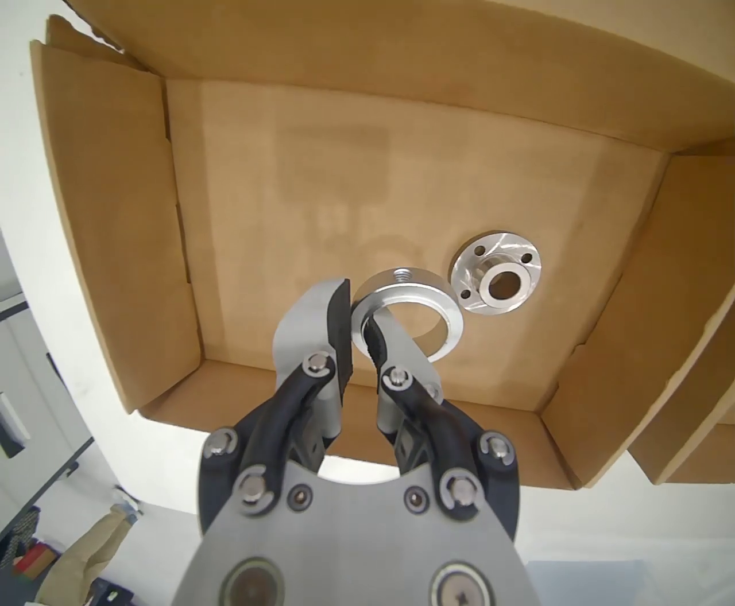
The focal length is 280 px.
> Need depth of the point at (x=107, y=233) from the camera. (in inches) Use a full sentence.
The distance from the camera to the point at (x=107, y=233) is 5.5 inches.
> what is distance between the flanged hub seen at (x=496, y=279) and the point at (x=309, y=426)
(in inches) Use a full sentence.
The real-world distance between the flanged hub seen at (x=496, y=279) and the point at (x=309, y=426) is approximately 5.6 inches.
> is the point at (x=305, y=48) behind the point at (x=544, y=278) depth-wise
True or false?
False.
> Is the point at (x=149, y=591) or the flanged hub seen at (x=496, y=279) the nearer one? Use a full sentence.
Between the point at (x=149, y=591) and the flanged hub seen at (x=496, y=279), the one closer to the camera is the flanged hub seen at (x=496, y=279).
